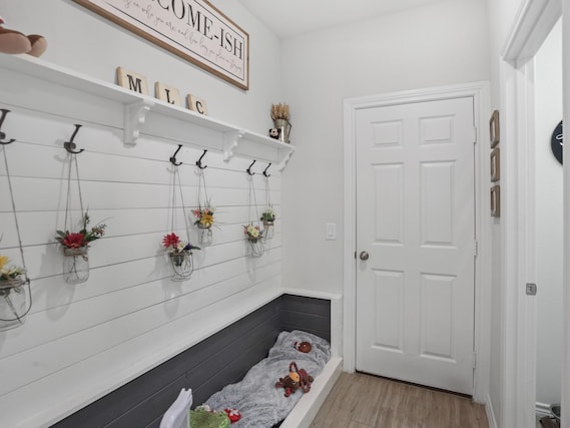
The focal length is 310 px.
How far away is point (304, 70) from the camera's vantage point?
2.58 metres

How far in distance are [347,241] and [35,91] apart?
1.98 m

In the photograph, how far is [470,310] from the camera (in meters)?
2.07

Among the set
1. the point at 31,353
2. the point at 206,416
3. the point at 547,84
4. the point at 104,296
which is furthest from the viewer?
the point at 547,84

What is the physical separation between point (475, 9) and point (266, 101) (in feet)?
5.09

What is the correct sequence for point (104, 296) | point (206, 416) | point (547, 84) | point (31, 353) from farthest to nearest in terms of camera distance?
point (547, 84), point (206, 416), point (104, 296), point (31, 353)

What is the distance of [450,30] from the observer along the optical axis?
2080 mm

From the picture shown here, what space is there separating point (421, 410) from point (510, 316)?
0.95 m

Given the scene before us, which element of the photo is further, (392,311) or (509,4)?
(392,311)

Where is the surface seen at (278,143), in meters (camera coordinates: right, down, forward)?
(-0.04, -0.53, 2.36)

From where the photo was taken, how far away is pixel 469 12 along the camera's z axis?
2.03 meters

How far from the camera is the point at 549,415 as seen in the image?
6.03 feet

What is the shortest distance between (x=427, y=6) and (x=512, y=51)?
3.30 ft

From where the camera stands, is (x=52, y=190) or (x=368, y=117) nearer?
(x=52, y=190)

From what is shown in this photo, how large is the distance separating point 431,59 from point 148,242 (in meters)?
2.16

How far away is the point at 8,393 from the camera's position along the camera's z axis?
1.04 m

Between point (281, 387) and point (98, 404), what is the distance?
1.06 m

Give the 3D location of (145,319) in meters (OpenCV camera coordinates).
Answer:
(-0.66, 0.50, 1.50)

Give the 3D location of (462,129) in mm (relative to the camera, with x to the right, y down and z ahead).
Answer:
(1204, -571, 2069)

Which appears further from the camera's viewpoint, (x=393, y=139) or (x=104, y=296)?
(x=393, y=139)

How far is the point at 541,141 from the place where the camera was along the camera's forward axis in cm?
189

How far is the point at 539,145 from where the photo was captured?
189 centimetres

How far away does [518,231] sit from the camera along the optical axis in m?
1.44
